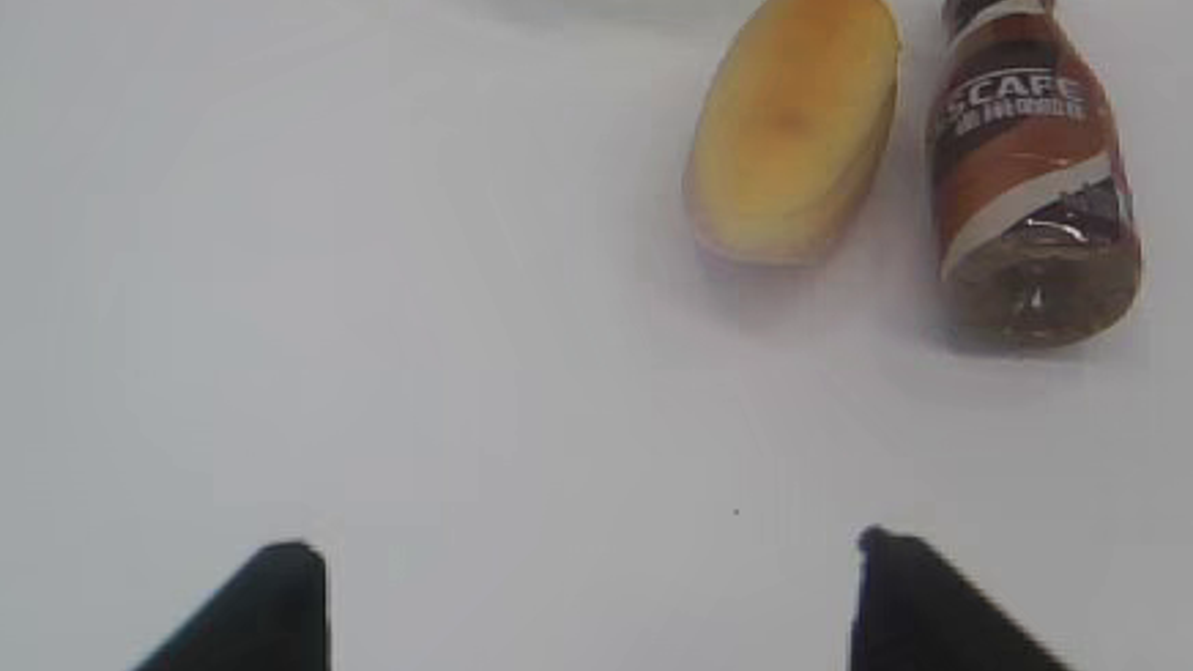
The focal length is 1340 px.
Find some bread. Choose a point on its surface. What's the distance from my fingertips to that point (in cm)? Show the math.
Where the fingertips would meet: pixel (589, 636), depth ≈ 12.0 cm
Bread: pixel (789, 113), depth ≈ 40.5 cm
Forward = object depth - fingertip depth = 40.5 - 12.0 = 28.5 cm
Right of the fingertips ≈ 6.5 cm
Down from the fingertips ≈ -8.2 cm
Straight-line distance = √(forward² + right² + down²) = √(28.5² + 6.5² + (-8.2)²) = 30.4 cm
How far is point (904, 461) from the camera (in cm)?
40.1
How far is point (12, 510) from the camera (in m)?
0.411
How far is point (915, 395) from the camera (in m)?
0.415
